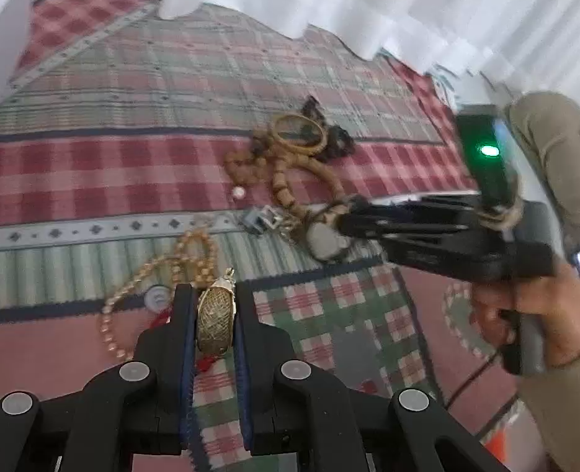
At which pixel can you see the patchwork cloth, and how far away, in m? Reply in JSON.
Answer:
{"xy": [120, 159], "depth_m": 0.309}

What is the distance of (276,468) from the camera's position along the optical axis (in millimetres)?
250

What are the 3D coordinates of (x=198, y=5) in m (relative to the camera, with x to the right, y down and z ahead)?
(-0.120, -0.330, 0.468)

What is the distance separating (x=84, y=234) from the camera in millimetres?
263

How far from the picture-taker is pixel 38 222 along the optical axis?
0.814 feet

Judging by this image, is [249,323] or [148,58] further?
[148,58]

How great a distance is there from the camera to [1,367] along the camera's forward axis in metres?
0.191

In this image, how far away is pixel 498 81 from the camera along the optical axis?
1.012 meters

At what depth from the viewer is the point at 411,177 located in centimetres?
50.1

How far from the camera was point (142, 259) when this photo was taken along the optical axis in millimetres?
279

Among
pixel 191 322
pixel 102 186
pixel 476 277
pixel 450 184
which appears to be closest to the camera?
pixel 191 322

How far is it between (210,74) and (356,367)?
1.168 feet

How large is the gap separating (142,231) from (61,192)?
3.00 inches

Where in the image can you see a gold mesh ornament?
[216, 318]

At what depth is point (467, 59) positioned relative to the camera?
2.681ft

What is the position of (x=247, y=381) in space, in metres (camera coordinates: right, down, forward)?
(-0.008, 0.032, 0.081)

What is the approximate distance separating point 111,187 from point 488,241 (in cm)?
28.8

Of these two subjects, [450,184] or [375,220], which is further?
[450,184]

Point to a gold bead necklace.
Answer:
(151,277)

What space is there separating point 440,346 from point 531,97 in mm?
777
